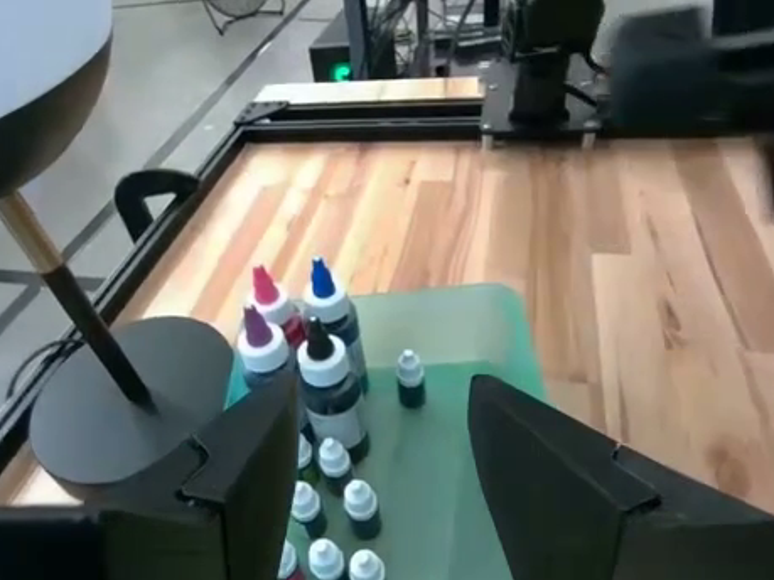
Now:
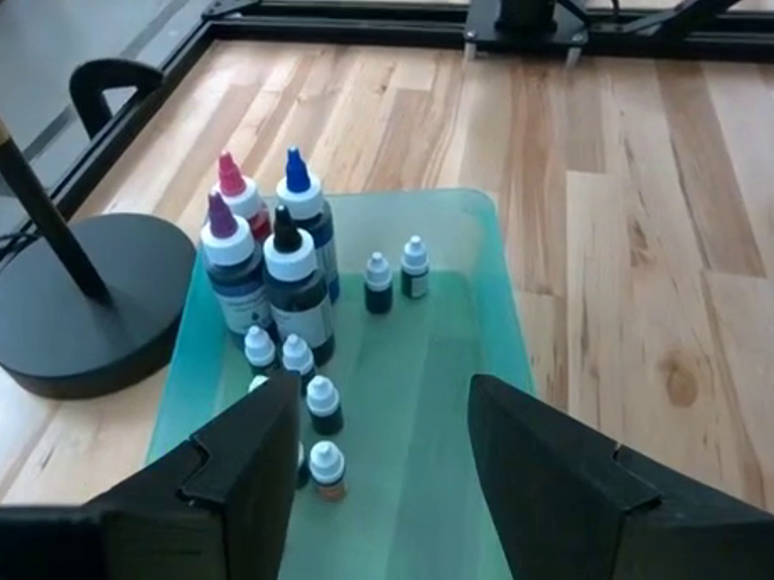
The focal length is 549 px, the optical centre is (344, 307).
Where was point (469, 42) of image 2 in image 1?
[486, 134]
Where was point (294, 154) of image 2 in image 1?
[318, 263]
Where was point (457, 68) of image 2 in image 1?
[477, 157]
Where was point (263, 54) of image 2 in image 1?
[292, 155]
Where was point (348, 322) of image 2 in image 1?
[382, 419]
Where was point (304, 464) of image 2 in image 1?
[344, 574]
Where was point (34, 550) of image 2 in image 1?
on the gripper
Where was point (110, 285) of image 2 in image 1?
[152, 390]
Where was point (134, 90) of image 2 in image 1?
[172, 196]
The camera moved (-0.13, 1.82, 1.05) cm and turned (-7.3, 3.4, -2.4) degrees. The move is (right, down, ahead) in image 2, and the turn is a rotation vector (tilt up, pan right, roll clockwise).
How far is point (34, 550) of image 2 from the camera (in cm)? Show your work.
In image 1: it moves with the camera, so can't triangulate
Depth: about 3.4 cm
